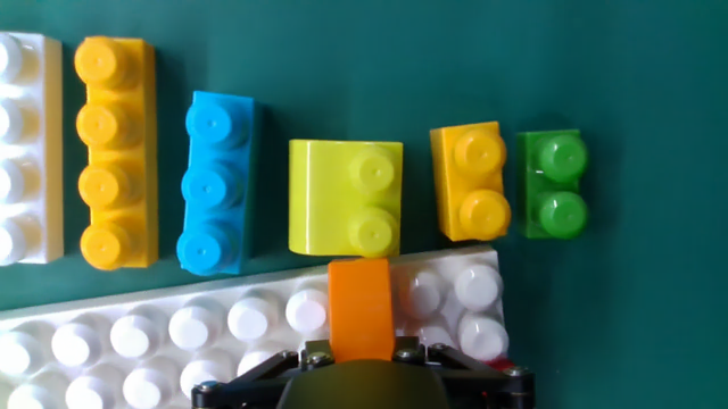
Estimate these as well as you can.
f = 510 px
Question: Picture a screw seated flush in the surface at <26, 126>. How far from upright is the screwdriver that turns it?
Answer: approx. 73 deg

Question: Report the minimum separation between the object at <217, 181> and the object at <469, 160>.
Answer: approx. 3.8 inches

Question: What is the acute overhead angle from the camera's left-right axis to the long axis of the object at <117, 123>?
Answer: approx. 89 deg

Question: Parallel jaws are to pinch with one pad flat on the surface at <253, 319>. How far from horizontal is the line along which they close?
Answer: approx. 82 deg

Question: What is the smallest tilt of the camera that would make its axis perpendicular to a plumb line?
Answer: approx. 83 deg

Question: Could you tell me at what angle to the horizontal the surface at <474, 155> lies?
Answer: approx. 2 deg

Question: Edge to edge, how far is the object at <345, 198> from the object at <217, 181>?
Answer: approx. 0.7 inches

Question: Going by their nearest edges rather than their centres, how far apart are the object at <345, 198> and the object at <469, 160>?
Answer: approx. 0.9 inches

